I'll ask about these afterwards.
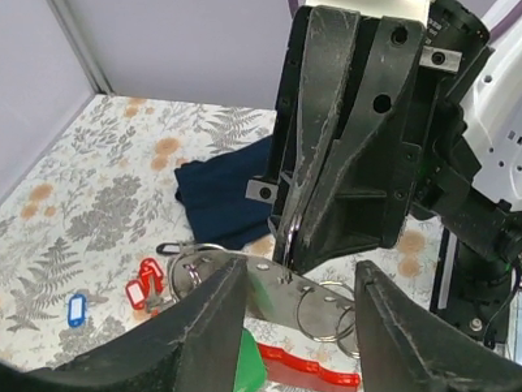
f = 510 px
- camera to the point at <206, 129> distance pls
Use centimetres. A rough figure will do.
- Maybe 90 cm.
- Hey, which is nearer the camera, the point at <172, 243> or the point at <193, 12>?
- The point at <172, 243>, by the look of it.
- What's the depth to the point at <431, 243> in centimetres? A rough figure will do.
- It's about 65 cm away.
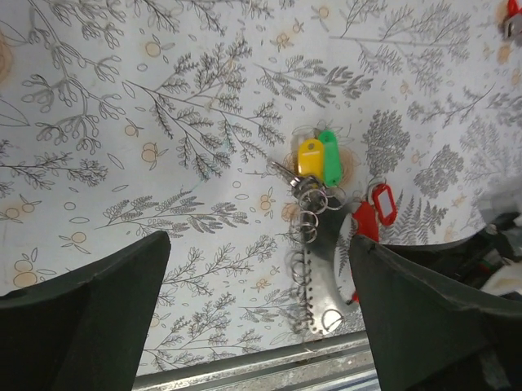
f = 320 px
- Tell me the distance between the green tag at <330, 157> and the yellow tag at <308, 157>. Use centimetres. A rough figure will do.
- Estimated: 2 cm.
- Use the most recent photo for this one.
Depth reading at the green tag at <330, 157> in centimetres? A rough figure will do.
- 27 cm from the camera.
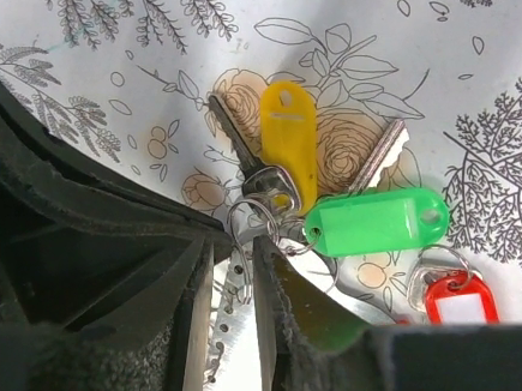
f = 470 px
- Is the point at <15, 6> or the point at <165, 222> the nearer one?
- I'd say the point at <165, 222>.
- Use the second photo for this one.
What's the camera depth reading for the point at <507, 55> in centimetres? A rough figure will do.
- It's about 34 cm away.
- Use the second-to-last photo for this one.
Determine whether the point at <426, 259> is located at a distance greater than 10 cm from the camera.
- yep
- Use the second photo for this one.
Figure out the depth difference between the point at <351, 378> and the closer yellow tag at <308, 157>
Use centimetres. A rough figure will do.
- Estimated 11 cm.
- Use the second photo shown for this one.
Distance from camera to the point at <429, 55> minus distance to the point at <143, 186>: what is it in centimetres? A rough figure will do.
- Approximately 8 cm.
